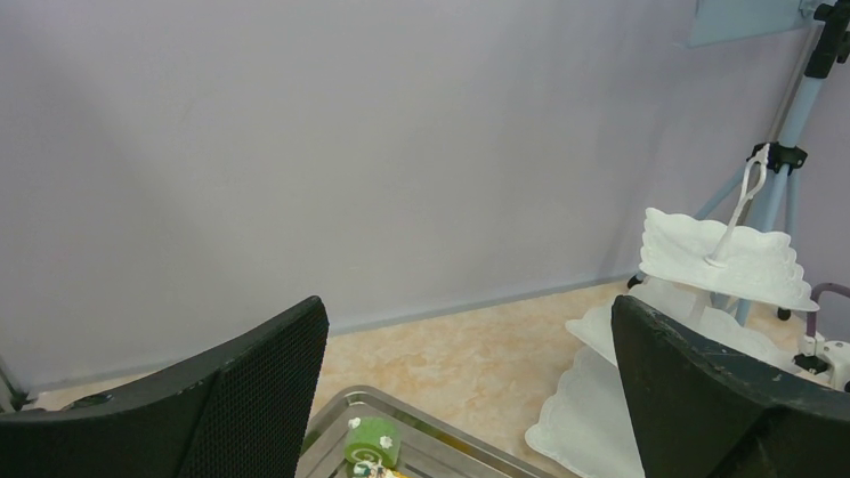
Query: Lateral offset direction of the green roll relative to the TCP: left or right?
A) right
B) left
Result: B)
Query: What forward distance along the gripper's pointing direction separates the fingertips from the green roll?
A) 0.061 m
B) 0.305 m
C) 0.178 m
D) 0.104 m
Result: D)
